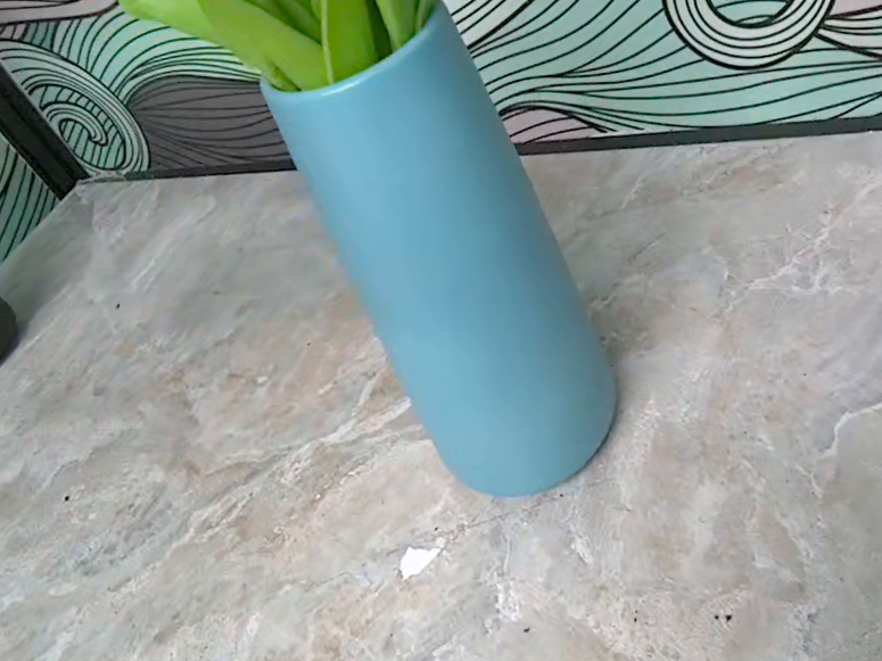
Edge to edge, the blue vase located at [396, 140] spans 3.2 in.
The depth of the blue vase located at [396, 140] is 10.3 in.
